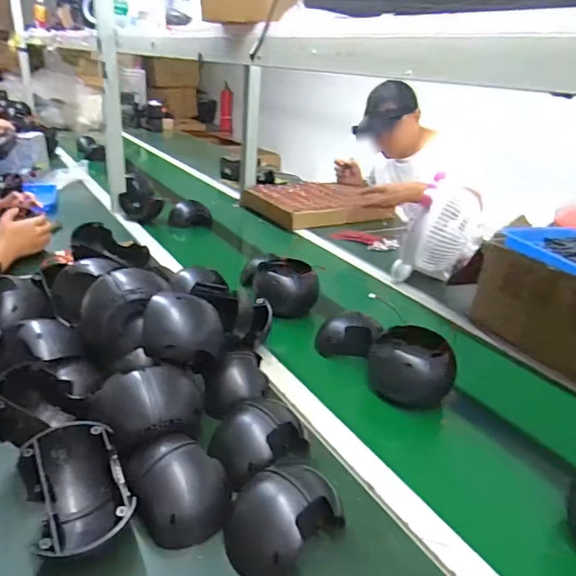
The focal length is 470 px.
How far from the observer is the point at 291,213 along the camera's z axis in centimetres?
141.6

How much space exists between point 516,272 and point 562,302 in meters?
0.10

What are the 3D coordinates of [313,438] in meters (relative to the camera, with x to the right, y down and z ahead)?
(0.033, 0.198, 0.613)

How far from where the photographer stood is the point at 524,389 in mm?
782

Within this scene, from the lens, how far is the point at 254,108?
1.51 meters

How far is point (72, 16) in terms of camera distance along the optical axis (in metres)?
1.70

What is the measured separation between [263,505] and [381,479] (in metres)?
0.18

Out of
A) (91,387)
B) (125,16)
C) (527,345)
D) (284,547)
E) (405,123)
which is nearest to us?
(284,547)

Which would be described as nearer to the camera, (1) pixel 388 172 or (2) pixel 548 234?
(2) pixel 548 234

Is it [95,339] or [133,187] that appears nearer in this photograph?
[95,339]

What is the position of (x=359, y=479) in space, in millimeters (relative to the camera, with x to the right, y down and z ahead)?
(87, 231, 565)

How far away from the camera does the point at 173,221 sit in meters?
1.40

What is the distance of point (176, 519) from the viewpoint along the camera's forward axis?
47.8cm

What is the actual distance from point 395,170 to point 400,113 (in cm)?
25.3

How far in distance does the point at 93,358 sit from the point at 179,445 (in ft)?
0.65

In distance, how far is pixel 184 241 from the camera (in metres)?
1.41

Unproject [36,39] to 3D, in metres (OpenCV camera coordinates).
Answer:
(-1.267, -1.255, 2.362)

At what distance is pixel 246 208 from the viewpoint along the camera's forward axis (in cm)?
150.2

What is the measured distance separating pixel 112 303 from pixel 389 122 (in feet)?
4.29

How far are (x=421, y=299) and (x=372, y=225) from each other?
0.56 metres

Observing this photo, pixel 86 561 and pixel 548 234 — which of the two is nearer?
pixel 86 561

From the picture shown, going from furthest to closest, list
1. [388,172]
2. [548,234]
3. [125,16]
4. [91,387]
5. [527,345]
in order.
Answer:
[388,172] > [125,16] > [548,234] > [527,345] > [91,387]

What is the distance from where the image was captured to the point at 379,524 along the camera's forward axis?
0.51 m
